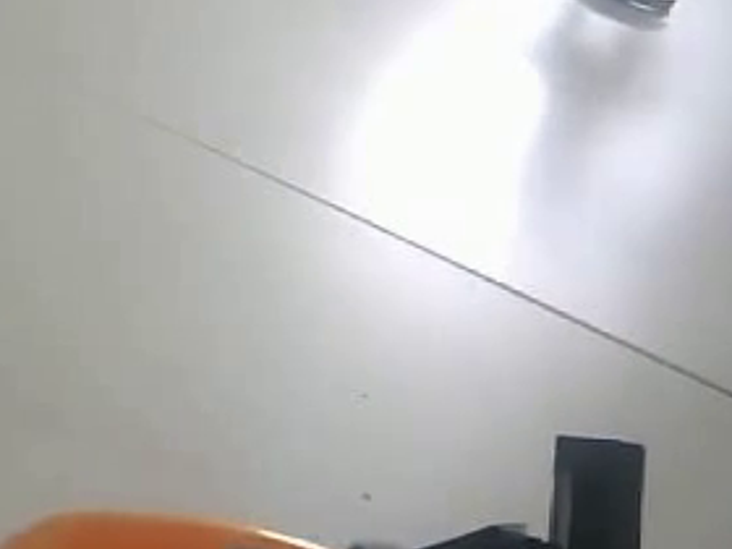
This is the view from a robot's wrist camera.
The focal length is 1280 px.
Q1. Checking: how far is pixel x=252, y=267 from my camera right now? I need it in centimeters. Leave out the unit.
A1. 61.9

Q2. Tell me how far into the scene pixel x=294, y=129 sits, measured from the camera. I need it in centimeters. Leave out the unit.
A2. 72.3

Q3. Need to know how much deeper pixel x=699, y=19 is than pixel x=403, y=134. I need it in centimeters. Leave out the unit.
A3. 29.9

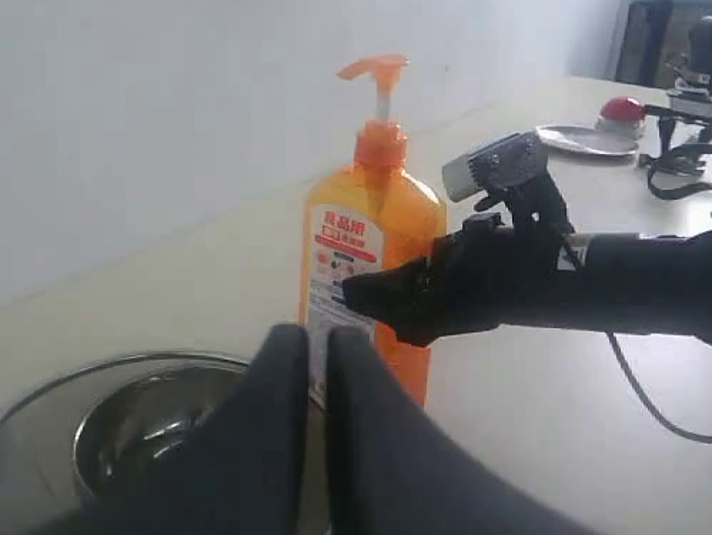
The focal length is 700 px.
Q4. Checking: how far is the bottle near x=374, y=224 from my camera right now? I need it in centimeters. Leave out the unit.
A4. 46.1

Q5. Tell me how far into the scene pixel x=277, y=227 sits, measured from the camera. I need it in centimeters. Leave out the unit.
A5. 91.1

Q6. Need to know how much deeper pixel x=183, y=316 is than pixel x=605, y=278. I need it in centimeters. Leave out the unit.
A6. 29.6

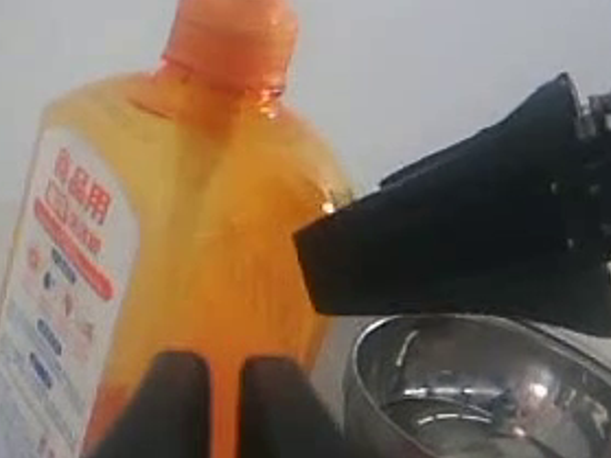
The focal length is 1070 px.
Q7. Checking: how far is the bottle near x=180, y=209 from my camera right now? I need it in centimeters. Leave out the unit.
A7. 27.7

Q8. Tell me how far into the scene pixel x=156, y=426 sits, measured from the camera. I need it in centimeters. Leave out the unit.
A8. 9.7

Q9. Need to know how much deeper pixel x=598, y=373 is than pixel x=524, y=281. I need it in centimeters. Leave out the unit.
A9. 24.4

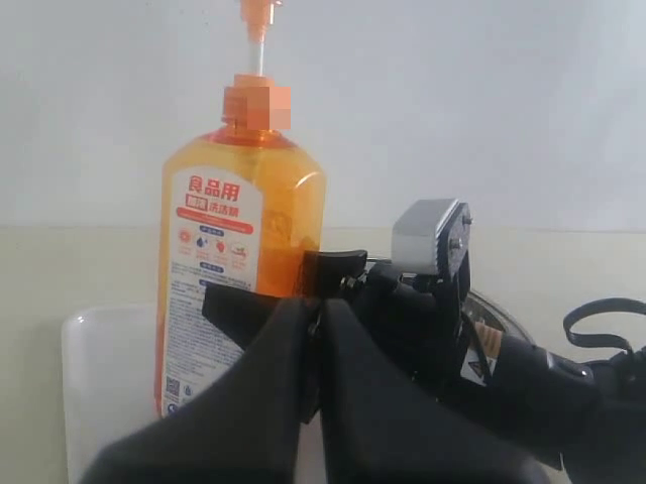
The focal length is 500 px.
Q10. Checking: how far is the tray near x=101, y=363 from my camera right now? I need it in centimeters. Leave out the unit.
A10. 42.1

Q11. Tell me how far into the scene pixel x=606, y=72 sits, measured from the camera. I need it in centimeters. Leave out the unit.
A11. 81.9

